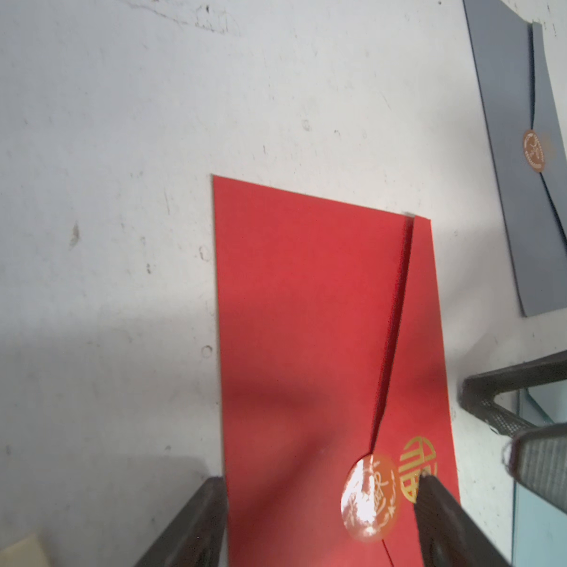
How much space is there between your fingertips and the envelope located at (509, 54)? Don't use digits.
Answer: twelve inches
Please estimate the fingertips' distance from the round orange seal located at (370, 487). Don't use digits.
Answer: two inches
